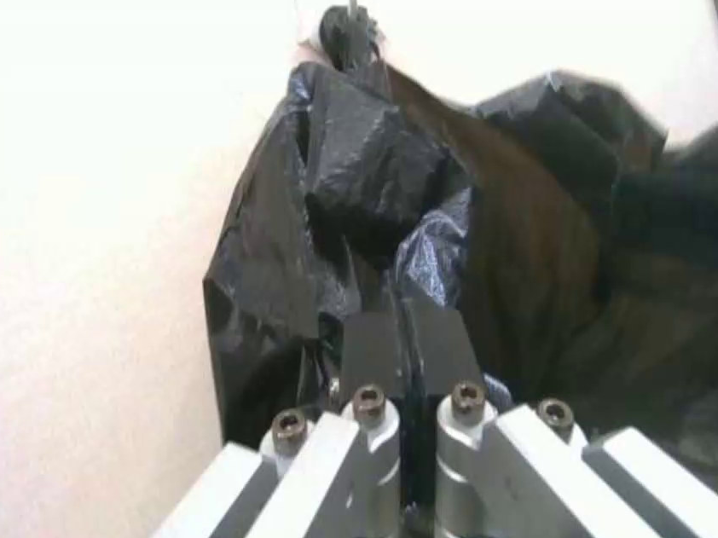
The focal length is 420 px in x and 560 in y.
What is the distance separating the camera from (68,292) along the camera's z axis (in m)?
0.238

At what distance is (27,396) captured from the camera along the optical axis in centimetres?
23.1

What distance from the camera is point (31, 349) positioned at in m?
0.230

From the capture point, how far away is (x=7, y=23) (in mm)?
225

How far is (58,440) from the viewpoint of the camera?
0.777 ft

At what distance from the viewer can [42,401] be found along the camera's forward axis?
23.3cm

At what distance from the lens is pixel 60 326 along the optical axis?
0.235 meters

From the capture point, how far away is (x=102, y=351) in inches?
9.51
